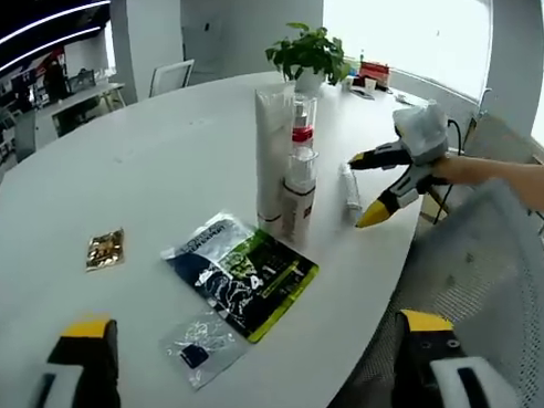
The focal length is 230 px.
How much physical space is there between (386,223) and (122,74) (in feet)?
10.397

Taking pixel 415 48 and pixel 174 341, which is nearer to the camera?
pixel 174 341

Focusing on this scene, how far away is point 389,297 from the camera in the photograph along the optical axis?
0.768 ft

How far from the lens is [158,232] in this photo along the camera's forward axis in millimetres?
300

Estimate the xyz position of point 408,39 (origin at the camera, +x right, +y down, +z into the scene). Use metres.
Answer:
(1.332, -1.568, 1.517)

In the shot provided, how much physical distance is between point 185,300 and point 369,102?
1.083 m

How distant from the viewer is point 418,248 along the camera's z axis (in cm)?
28.9

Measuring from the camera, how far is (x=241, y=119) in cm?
64.5

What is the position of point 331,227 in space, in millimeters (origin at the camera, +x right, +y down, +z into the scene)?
(84, 32, 321)

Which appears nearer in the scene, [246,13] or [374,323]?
[374,323]

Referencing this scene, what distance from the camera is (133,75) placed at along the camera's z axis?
203.9cm

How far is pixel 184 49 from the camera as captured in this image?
2.873m

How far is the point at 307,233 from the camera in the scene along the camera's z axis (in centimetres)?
30.1

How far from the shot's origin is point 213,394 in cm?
15.2

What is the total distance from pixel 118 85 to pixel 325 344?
258.5cm

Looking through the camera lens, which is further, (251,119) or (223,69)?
(223,69)

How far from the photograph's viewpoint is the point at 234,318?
21.3 centimetres

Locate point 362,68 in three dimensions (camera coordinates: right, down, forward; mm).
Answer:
(643, -948, 1345)

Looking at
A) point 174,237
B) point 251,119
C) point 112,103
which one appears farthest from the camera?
point 112,103

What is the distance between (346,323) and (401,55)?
244.4 centimetres

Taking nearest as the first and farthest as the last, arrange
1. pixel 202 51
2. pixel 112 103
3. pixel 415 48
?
pixel 415 48 < pixel 112 103 < pixel 202 51

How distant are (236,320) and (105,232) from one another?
24.4cm

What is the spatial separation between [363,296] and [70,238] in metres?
0.439
